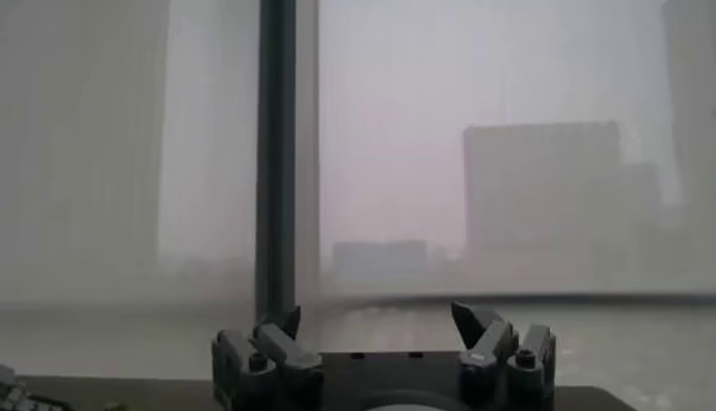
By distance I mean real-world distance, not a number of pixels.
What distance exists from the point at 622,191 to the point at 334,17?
830 mm

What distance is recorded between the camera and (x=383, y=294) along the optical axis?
970mm

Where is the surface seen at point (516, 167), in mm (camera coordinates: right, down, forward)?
(386, -91, 984)

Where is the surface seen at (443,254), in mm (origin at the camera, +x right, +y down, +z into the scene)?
(205, 117, 973)

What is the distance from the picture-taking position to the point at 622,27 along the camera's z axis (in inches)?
38.51

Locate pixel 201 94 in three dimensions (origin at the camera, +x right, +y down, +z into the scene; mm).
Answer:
(-405, -288, 1059)

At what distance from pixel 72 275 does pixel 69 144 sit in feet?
1.13

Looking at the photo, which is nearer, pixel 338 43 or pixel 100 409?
pixel 100 409

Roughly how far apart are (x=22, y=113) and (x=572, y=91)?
4.640ft

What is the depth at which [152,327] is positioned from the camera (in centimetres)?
100.3

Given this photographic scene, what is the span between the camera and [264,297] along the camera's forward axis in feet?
3.25

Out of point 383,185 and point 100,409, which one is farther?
point 383,185

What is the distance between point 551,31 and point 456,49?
233 millimetres

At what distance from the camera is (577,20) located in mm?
997

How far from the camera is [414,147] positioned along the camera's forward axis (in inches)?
39.79

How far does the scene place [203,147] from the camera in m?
1.04

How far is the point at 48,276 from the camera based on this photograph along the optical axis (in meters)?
1.04

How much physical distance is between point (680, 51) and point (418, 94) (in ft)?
2.05

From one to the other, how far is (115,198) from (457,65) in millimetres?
939

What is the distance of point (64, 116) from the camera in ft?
3.55
